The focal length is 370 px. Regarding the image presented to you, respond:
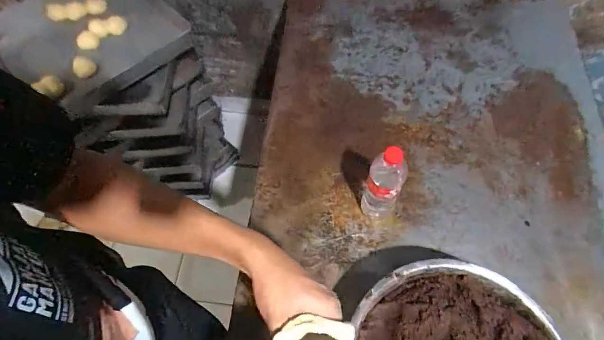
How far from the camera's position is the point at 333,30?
3.813ft

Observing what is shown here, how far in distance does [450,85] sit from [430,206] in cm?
37.8

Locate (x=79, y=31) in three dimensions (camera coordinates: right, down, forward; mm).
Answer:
(-690, -429, 1148)

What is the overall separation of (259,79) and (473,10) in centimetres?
104.2

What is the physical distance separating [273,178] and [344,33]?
56.1 cm

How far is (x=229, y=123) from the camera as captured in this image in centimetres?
216.6

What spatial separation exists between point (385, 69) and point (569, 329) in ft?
2.371

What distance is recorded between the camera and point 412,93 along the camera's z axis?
3.236 feet

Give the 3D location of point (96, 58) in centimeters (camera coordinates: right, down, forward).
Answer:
(-62.7, -34.0, 112.6)

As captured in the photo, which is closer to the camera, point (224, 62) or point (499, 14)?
point (499, 14)

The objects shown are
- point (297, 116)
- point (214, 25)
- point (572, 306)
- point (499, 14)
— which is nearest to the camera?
point (572, 306)

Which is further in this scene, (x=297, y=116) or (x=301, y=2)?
(x=301, y=2)

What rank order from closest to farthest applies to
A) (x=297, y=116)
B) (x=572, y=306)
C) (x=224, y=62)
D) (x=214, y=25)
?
(x=572, y=306), (x=297, y=116), (x=214, y=25), (x=224, y=62)

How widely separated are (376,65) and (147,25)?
793 millimetres

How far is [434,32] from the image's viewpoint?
1098 millimetres

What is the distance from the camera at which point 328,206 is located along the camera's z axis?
815 mm

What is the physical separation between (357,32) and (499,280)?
2.597ft

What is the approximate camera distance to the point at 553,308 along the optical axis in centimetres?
73.6

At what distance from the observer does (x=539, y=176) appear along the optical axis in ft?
2.801

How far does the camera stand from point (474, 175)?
852 mm

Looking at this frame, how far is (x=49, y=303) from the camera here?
0.273 meters

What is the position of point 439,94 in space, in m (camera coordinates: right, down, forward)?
(0.365, -0.200, 0.984)

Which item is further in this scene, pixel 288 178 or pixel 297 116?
pixel 297 116
